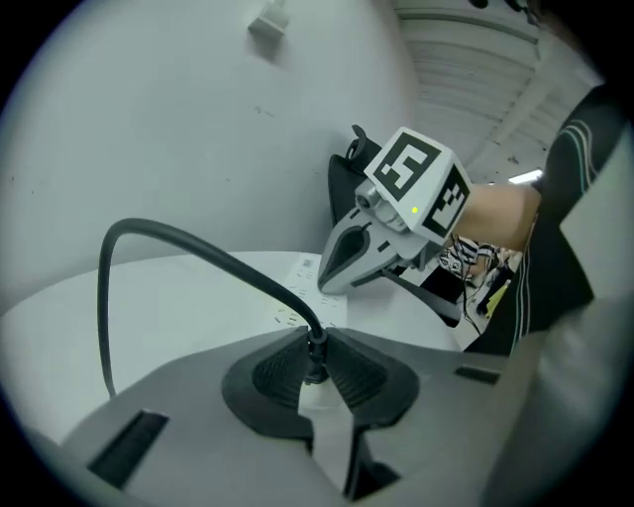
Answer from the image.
**The point at x=237, y=213 or the point at x=369, y=287: which one is nearer the camera?**
The point at x=369, y=287 sits closer.

**The point at x=243, y=142 or the point at x=377, y=330: which one is nearer the camera?**
The point at x=377, y=330 sits closer.

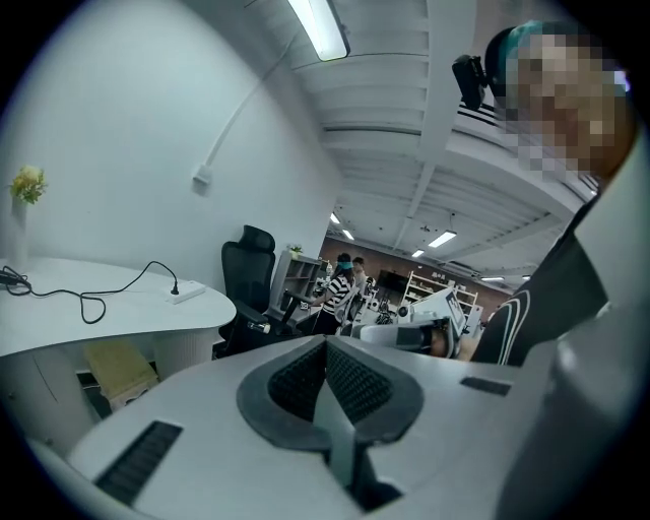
**The point at x=291, y=310 or the point at x=393, y=156: which one is nearer the camera?**
The point at x=291, y=310 sits closer.

**The point at x=249, y=209 or the point at x=413, y=206: which one is nearer the camera?**
The point at x=249, y=209 sits closer.

